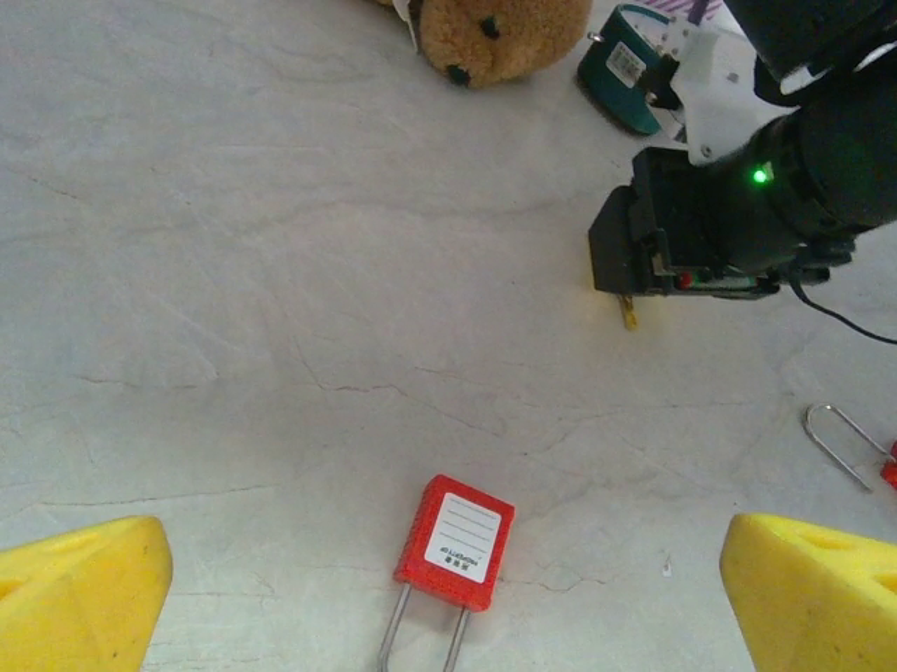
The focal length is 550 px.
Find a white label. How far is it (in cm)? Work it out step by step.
Pixel: (463, 542)
Edge pixels: (452, 572), (476, 506)
Apparent size = √((476 - 452)² + (572 - 506)²) = 70 px
Physical size ≈ 2.8 cm
Depth = focal length · physical size / apparent size = 550 · 2.8 / 70 = 22.0 cm
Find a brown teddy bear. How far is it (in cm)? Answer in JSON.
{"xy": [484, 42], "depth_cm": 36.9}
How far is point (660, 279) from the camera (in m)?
0.270
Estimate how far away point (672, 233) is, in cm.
25.4
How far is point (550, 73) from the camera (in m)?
0.443
